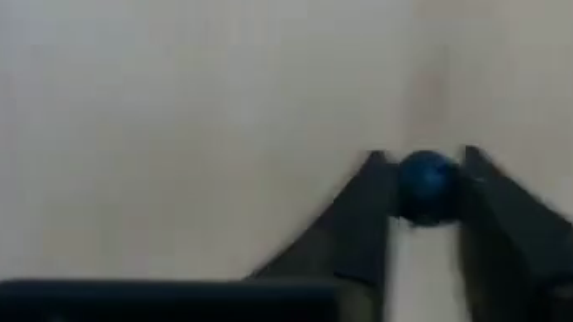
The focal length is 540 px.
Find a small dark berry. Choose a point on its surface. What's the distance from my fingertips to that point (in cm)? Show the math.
Where the fingertips would meet: pixel (414, 177), depth ≈ 11.0 cm
Small dark berry: pixel (426, 187), depth ≈ 9.7 cm
Ahead = object depth - fingertip depth = 9.7 - 11.0 = -1.3 cm
Right of the fingertips ≈ 0.1 cm
Down from the fingertips ≈ 0.0 cm
Distance = √(ahead² + right² + down²) = √((-1.3)² + 0.1² + 0.0²) = 1.3 cm
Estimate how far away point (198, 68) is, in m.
0.128
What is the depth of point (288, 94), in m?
0.131
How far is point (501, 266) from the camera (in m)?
0.067
